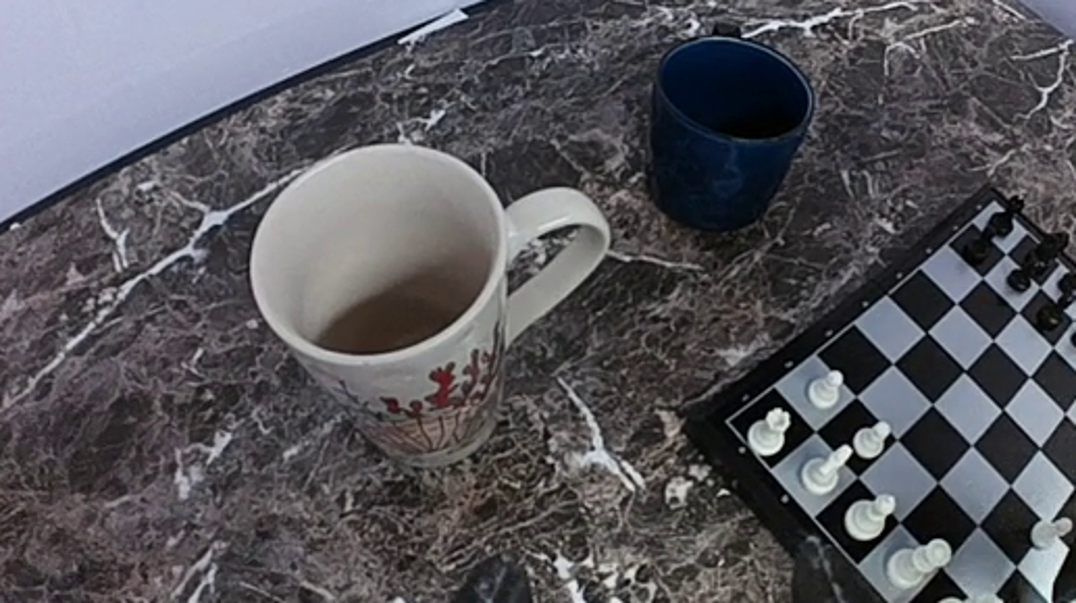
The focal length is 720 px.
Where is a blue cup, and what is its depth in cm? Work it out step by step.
Position in the image: (731, 105)
Edge pixels: (725, 228), (736, 37)
Size in pixels = √((736 - 725)² + (228 - 37)²) = 191 px
True size ≈ 11.3 cm
Distance from the camera = focal length × true size / size in pixels = 720 × 11.3 / 191 = 42.6 cm
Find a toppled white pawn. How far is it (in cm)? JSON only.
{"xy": [916, 566], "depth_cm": 27.3}
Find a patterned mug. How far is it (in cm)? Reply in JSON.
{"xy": [383, 254], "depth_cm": 29.4}
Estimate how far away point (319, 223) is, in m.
0.26
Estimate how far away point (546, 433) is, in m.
0.34
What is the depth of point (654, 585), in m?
0.30
